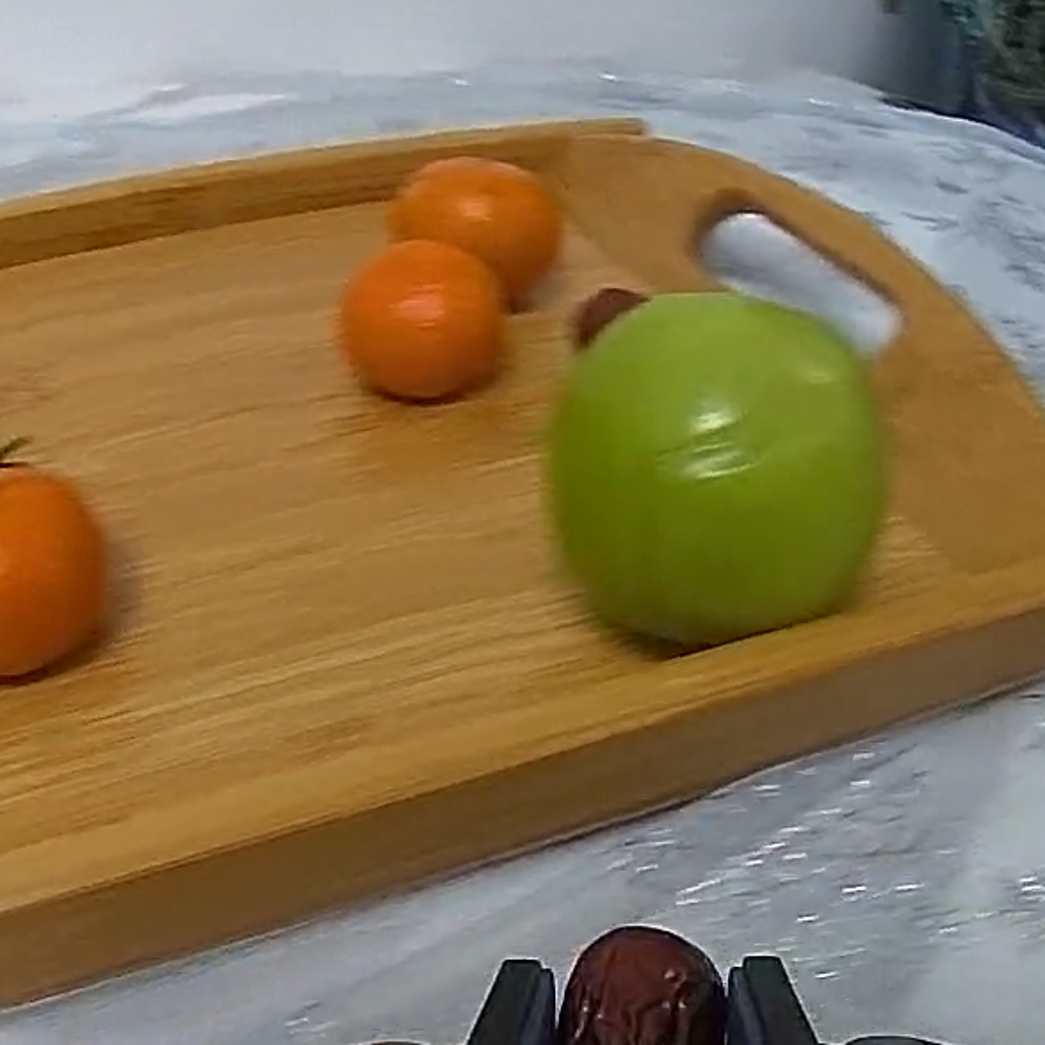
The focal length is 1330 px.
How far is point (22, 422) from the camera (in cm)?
27.4
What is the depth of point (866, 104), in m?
0.599
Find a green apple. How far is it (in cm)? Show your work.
Position in the image: (720, 467)
Edges: (674, 292), (753, 634)
Apparent size = sqrt((753 - 674)**2 + (634 - 292)**2) = 351 px
Real size ~ 5.7 cm
Distance = focal length * real size / apparent size = 1330 * 5.7 / 351 = 21.6 cm
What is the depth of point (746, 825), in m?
0.213
